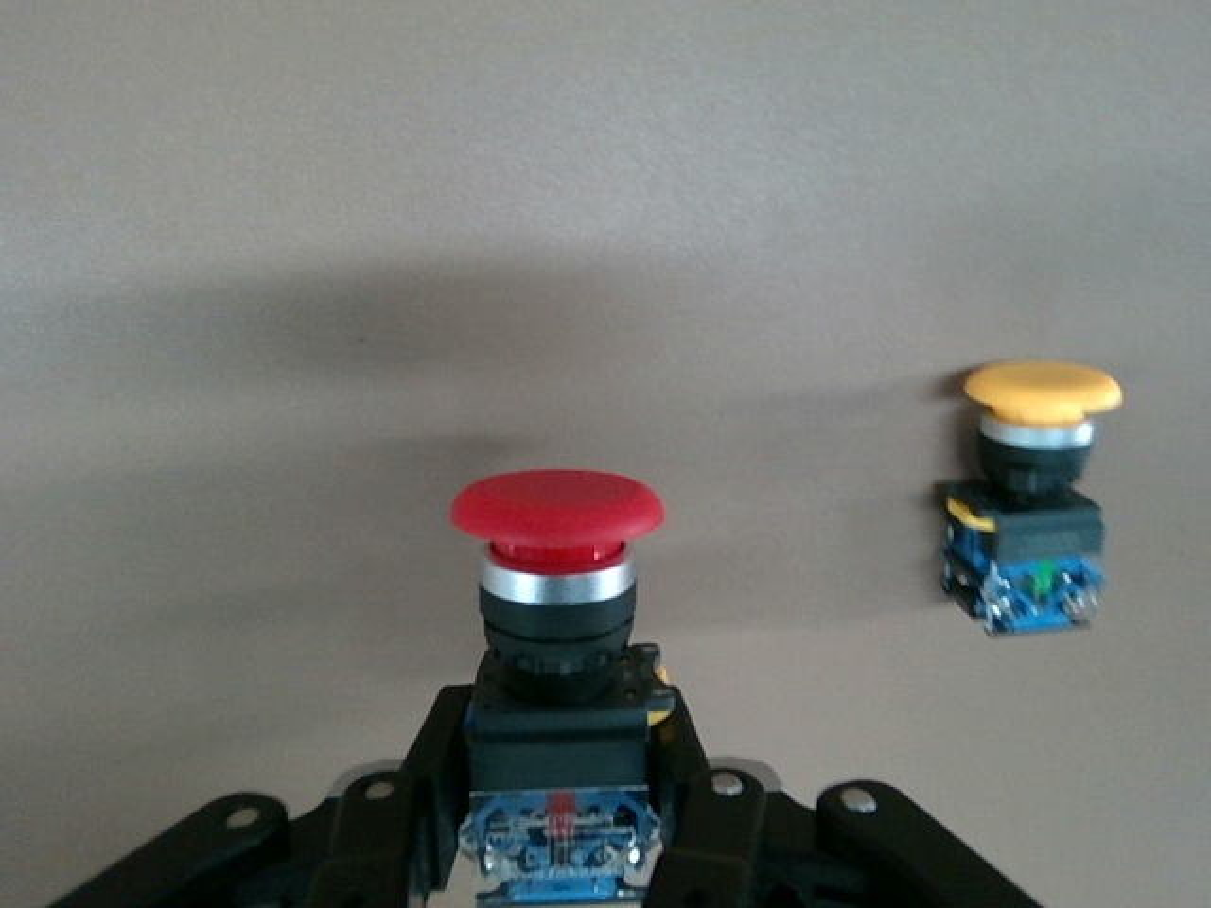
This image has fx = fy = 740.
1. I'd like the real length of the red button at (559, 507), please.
37 mm
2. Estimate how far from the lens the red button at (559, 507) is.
127 mm
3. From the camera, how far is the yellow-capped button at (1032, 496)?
208 mm
